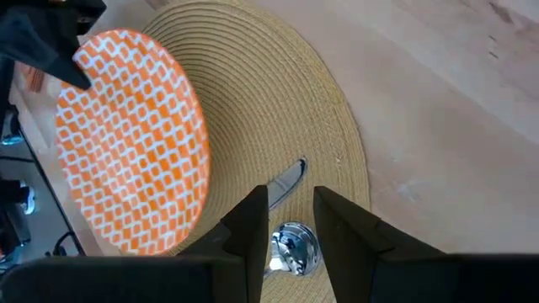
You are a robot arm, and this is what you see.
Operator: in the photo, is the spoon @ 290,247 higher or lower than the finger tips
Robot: lower
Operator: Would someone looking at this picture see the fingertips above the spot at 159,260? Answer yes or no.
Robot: yes
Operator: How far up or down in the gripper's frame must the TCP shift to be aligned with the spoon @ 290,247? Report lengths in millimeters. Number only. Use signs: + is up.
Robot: -84
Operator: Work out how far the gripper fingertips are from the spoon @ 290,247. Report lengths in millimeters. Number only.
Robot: 112
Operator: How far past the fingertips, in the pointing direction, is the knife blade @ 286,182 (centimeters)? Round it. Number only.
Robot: 11
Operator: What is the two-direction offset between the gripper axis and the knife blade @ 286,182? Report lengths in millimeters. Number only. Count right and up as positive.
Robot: [4, -46]
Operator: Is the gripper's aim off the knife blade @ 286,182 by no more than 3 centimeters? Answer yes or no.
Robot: no
